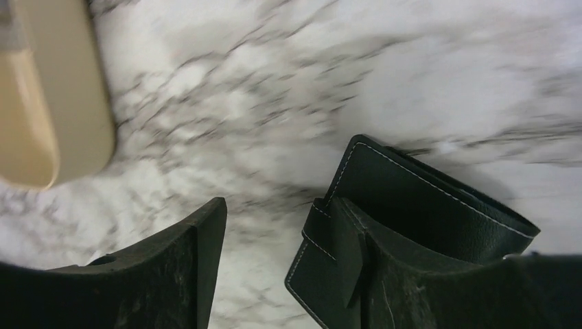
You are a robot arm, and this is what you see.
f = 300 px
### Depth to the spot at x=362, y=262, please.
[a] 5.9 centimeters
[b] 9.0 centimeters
b

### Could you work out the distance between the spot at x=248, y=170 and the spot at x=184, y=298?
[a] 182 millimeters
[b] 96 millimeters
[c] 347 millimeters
b

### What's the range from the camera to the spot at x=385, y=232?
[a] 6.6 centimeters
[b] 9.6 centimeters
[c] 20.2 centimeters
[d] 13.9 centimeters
b

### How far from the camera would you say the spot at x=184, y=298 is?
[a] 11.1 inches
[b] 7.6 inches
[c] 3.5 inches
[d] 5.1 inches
c

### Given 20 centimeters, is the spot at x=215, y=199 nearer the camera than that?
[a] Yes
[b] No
a

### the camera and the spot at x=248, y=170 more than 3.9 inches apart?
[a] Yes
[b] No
a

